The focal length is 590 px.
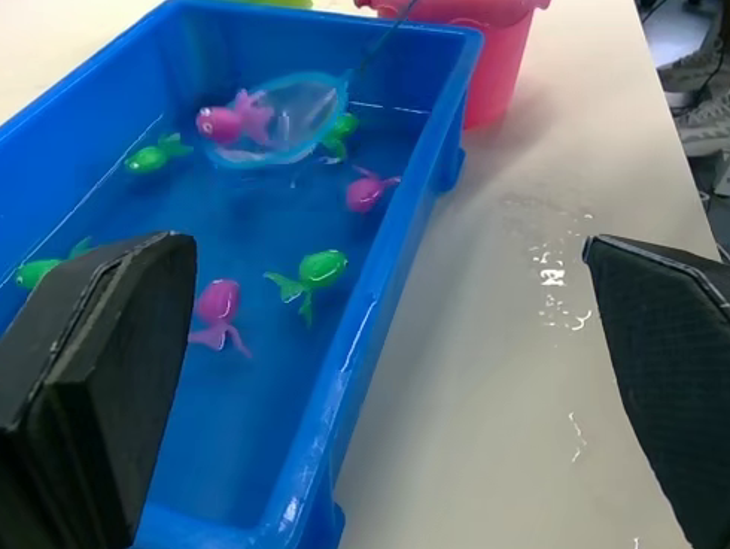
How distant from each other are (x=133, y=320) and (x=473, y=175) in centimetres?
30.4

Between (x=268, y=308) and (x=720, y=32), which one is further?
(x=720, y=32)

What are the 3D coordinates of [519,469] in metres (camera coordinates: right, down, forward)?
(0.058, 0.073, 0.217)

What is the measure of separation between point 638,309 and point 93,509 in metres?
0.07

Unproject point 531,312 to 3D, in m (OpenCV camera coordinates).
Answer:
(0.078, 0.018, 0.274)

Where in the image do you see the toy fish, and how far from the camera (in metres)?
(319,270), 0.260 metres

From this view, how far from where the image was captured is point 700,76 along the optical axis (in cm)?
141.3

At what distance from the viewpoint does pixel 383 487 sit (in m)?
0.21

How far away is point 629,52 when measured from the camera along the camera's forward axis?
0.46m

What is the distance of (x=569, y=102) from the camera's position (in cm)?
40.9

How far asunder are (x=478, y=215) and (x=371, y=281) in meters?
0.15

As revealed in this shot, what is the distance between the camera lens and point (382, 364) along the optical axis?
247mm

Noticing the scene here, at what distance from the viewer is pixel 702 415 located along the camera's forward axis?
6.9 centimetres

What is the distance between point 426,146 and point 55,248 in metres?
0.19

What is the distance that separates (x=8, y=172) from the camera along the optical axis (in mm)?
259

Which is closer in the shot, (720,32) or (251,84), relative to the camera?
(251,84)

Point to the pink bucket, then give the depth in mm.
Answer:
(467, 15), 313 mm

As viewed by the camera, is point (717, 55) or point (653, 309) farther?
point (717, 55)

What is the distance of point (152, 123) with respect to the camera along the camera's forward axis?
343 mm
